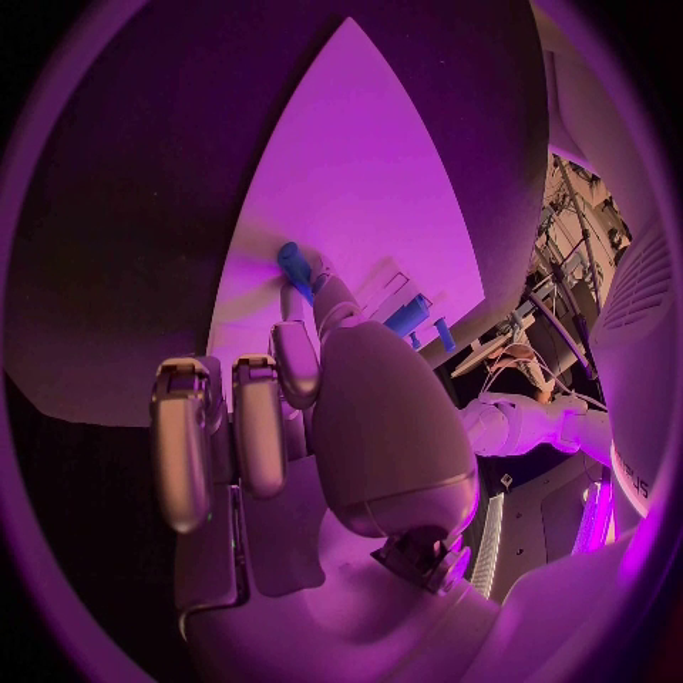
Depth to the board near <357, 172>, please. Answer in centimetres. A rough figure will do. From the lens, the board near <357, 172> is about 9 cm away.
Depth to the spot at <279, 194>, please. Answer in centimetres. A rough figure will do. From the lens, the spot at <279, 194> is about 8 cm away.
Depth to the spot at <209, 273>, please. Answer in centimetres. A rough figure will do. From the lens, the spot at <209, 273> is about 10 cm away.
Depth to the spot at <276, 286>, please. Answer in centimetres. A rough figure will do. From the lens, the spot at <276, 286> is about 13 cm away.
